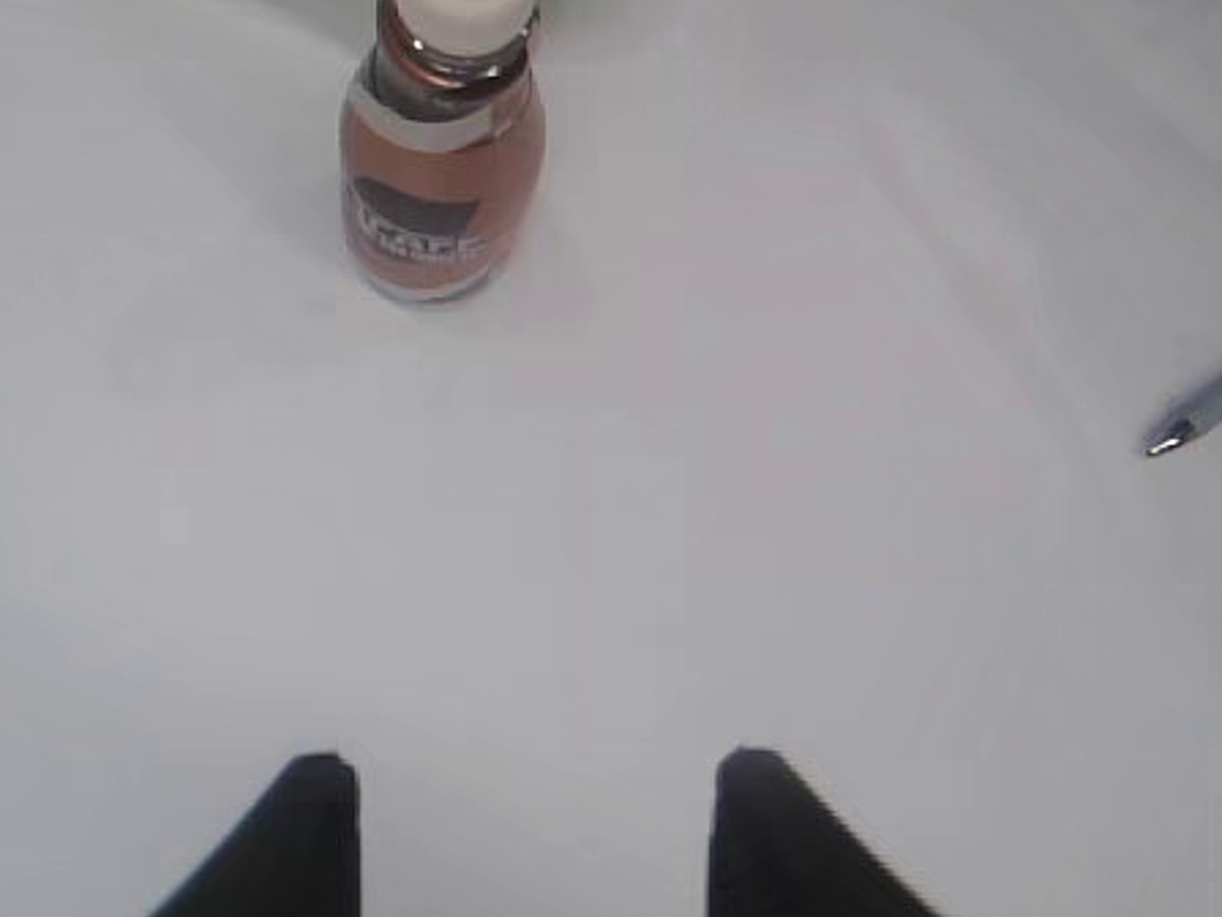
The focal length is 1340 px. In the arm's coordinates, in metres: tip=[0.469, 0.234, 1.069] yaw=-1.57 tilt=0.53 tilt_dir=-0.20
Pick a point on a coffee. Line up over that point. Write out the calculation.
Coffee: at (445, 118)
Going straight down, the gripper lands at: (408, 746)
Offset right in the image ≈ 0.002 m
Offset up in the image ≈ 0.153 m
Image right, in the arm's axes = (cos(yaw), sin(yaw)) = (cos(-1.57), sin(-1.57)) = (0.001, -1.000)
Image up, in the arm's axes = (-sin(yaw), cos(yaw)) = (1.000, 0.001)
Move = offset right * image right + offset up * image up = 0.002 * (0.001, -1.000) + 0.153 * (1.000, 0.001) = (0.153, -0.002) m
New position = tip + move = (0.469, 0.234) + (0.153, -0.002) = (0.622, 0.232) m
Distance to move = sqrt(0.153^2 + (-0.002)^2) = 0.153 m
Lined up already (within 0.02 m)? 0.153 >= 0.02, so no
